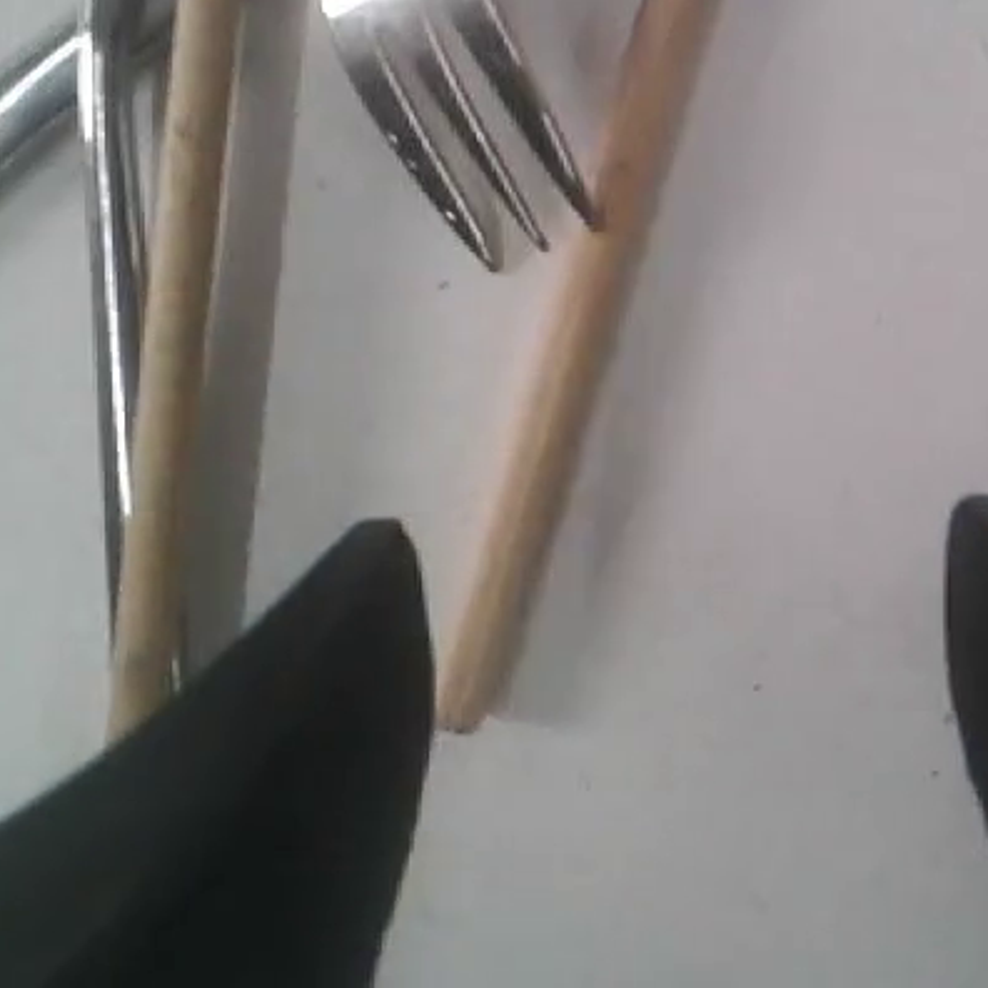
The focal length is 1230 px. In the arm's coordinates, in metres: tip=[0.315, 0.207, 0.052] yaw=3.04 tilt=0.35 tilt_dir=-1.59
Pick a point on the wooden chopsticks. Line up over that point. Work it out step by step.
Wooden chopsticks: pixel (600, 268)
Where the gripper would land: (670, 567)
Gap right in the picture ≈ -0.010 m
Gap up in the picture ≈ 0.040 m
Picture right, in the arm's axes = (cos(yaw), sin(yaw)) = (cos(3.04), sin(3.04)) = (-0.995, 0.101)
Picture up, in the arm's axes = (-sin(yaw), cos(yaw)) = (-0.101, -0.995)
Move = gap right · picture right + gap up · picture up = -0.010 · (-0.995, 0.101) + 0.040 · (-0.101, -0.995) = (0.006, -0.041) m
Goal = tip + move = (0.315, 0.207) + (0.006, -0.041) = (0.321, 0.166) m
Distance to move = √(0.006² + (-0.041)²) = 0.041 m
Lined up before moving (within 0.02 m)? 0.041 ≥ 0.02, so no
